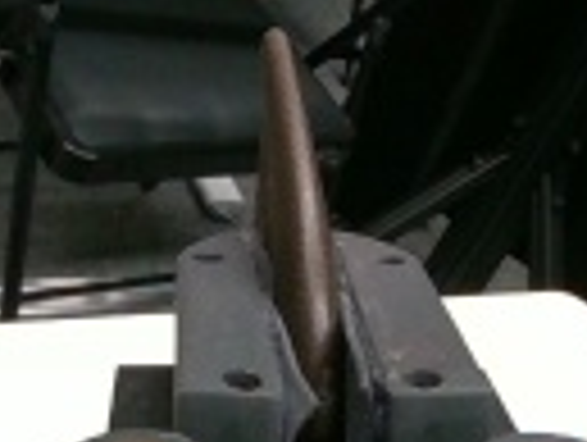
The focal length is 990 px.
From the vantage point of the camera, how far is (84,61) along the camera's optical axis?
3.447 feet

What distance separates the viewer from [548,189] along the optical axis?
1.49 metres

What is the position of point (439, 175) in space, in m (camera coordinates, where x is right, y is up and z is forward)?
(0.220, 0.067, 1.552)

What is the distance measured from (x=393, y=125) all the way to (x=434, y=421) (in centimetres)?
147.4

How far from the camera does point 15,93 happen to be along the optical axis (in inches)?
40.38

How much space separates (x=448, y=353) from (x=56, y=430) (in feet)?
1.18

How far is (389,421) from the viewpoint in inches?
3.27

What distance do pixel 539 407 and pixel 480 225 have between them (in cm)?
103.8

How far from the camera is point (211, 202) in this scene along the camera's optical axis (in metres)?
1.62

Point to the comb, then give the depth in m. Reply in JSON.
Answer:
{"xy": [298, 207], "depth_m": 0.101}

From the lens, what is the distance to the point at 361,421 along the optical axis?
88 mm

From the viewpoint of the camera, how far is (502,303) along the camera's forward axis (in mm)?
623

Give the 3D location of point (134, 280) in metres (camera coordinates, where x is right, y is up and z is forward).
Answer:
(-0.231, -0.086, 1.416)

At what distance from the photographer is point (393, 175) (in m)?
1.59
